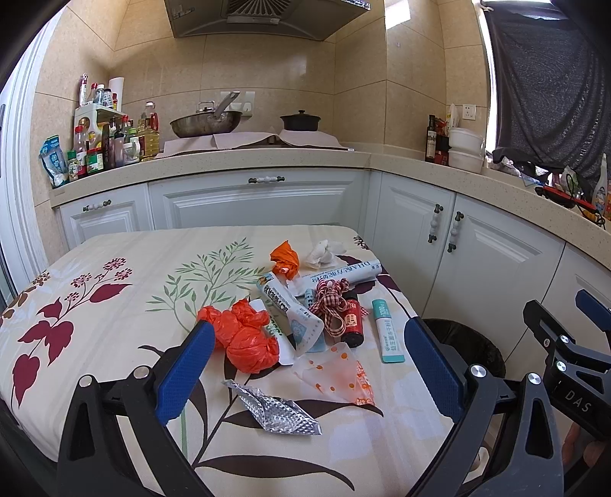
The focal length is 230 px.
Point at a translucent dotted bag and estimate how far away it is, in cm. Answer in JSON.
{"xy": [336, 373], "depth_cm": 17.8}
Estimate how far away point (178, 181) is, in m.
0.622
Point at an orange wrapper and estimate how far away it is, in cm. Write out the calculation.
Location: (283, 259)
Endpoints: (274, 249), (295, 276)
Size in the image = √((295 - 274)² + (276 - 249)²) = 34 px
True size ≈ 5.1 cm
Distance from the camera = focal length · true size / size in the image = 230 · 5.1 / 34 = 34.5 cm
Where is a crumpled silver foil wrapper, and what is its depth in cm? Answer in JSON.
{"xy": [273, 409], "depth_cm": 14.7}
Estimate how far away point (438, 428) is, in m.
0.132
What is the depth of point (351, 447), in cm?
12.8
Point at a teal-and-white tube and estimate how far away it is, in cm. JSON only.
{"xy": [387, 331], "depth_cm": 23.4}
